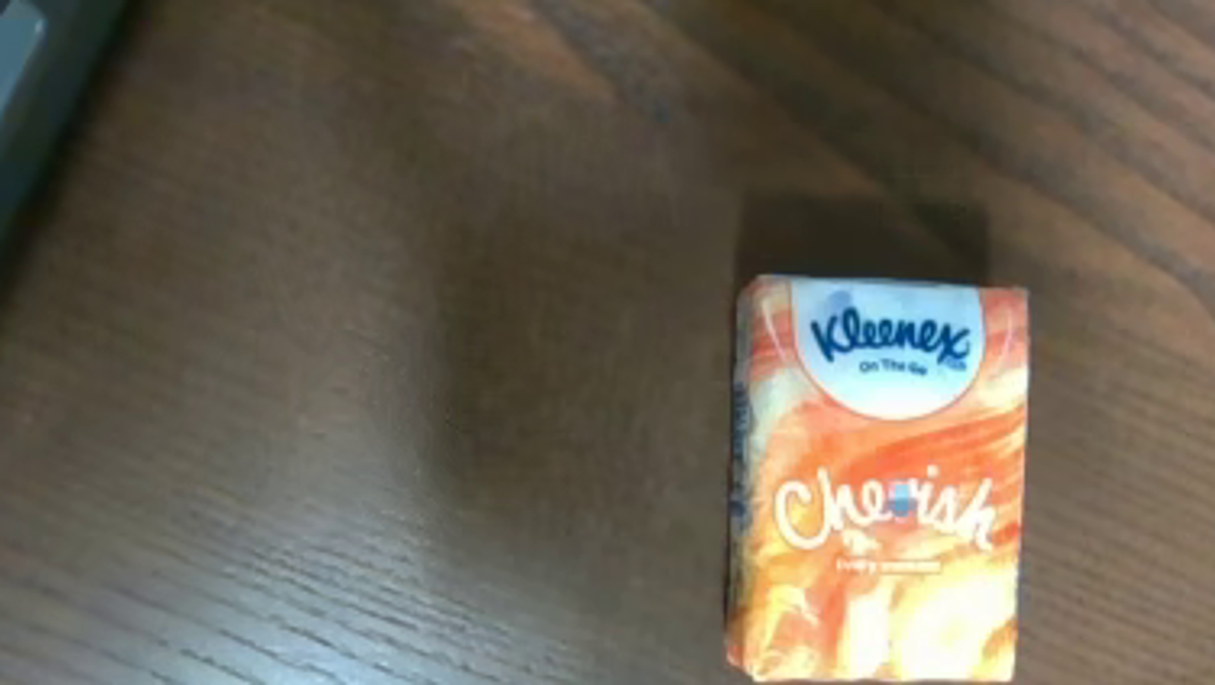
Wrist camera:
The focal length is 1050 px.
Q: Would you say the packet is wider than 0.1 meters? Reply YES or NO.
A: NO
